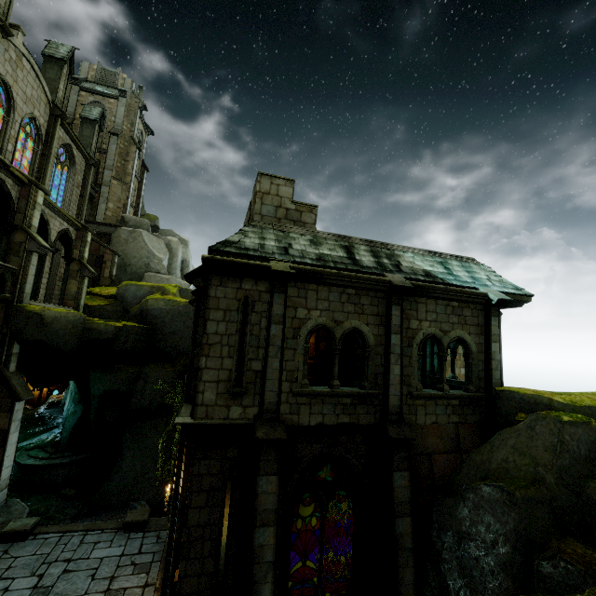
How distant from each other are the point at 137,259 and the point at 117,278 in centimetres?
243

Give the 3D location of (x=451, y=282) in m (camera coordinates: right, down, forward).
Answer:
(5.30, -0.53, 10.31)

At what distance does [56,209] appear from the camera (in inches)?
650

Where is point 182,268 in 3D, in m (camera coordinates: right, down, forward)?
(-13.79, -3.52, 35.72)

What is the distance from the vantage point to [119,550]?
1056cm

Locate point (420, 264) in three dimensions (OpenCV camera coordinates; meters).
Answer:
(4.47, -1.24, 10.88)

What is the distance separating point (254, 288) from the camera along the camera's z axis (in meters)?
8.40

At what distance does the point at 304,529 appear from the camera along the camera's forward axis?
12.1 metres

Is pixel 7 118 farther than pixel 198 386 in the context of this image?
Yes

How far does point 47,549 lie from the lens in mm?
10367

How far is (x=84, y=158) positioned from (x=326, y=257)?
88.1ft

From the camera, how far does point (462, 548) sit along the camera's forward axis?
7.23m

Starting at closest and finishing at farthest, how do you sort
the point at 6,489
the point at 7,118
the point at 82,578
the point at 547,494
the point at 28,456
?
the point at 547,494
the point at 82,578
the point at 6,489
the point at 7,118
the point at 28,456

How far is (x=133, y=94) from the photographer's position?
31344 mm

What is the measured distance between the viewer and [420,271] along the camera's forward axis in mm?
10438

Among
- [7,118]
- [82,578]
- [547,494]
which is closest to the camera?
[547,494]

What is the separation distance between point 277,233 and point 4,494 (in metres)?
16.1

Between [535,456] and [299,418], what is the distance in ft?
18.5

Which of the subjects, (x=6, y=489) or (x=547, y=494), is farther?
(x=6, y=489)

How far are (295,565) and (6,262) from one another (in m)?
17.0

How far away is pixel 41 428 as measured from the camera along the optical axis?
75.0 feet

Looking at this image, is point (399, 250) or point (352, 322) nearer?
point (352, 322)

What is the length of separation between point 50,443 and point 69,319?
10131 millimetres
